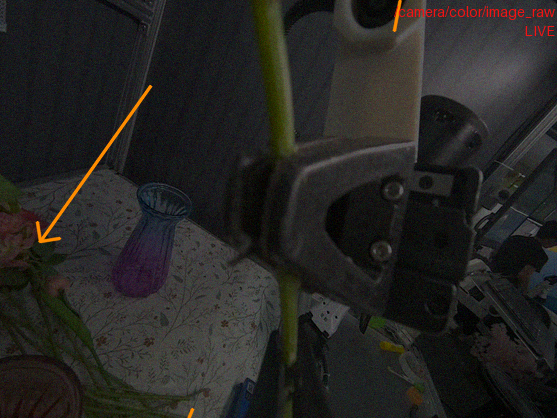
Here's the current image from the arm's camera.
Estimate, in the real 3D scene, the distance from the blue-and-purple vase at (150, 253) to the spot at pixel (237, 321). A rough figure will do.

Approximately 265 millimeters.

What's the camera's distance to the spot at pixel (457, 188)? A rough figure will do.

It's 100 millimeters away.

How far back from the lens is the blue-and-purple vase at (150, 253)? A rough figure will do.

It's 469 millimeters away.

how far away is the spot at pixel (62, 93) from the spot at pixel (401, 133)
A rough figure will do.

Approximately 788 millimeters.

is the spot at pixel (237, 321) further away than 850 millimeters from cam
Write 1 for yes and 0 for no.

0

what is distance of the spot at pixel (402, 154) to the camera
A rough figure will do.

86 millimeters or so.

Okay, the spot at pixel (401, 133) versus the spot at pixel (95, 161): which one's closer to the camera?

The spot at pixel (401, 133) is closer to the camera.

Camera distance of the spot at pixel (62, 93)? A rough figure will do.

That's 587 millimeters.

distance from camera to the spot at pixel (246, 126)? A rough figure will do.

Looks like 725 millimeters.

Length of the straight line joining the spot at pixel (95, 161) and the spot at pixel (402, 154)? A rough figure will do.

That's roughly 954 millimeters.

